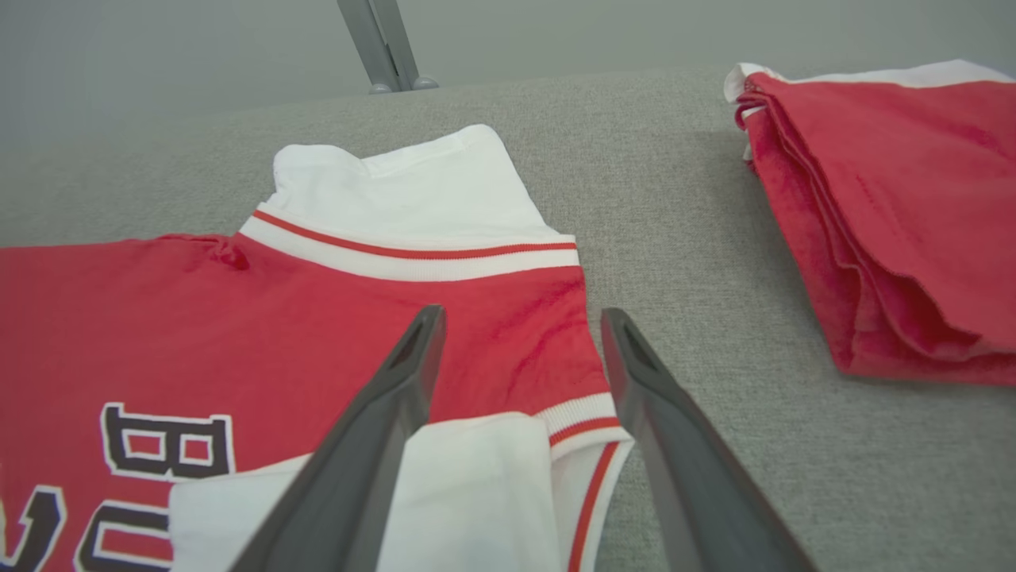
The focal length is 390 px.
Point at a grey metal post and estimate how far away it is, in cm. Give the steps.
Position in the image: (380, 44)
Edge pixels: (358, 54), (407, 35)
Size in the image = sqrt((407 - 358)^2 + (54 - 35)^2) = 53 px
Physical size: about 7.7 cm
Depth = focal length * physical size / size in the image = 390 * 7.7 / 53 = 56.7 cm
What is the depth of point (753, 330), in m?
0.150
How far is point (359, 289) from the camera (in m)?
0.165
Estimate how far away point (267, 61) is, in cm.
55.9
